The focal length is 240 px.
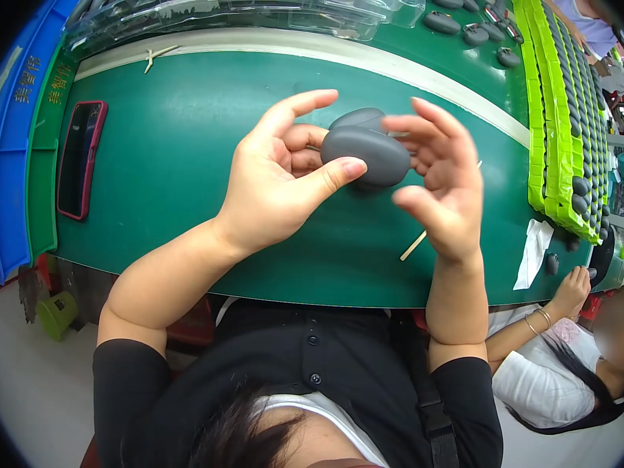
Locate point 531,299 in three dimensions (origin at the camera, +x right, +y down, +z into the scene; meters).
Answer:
(0.520, 0.150, 0.374)

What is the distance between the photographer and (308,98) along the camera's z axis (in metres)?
0.149

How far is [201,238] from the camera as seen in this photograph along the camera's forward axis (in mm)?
176

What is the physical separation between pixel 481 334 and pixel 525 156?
1.062ft

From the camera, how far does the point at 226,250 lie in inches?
6.80

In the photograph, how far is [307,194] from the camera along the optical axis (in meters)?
0.153

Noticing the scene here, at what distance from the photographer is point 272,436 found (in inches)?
5.50

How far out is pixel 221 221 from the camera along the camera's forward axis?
172 mm

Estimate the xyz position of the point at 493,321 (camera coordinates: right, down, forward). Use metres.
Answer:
(0.467, 0.222, 0.458)

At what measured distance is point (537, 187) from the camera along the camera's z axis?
0.270 m

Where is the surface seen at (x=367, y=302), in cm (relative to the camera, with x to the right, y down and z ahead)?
(7.2, 8.9, 29.9)

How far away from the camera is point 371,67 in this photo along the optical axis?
0.769 ft

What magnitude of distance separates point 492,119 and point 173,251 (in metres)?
0.453

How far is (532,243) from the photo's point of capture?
1.040 feet
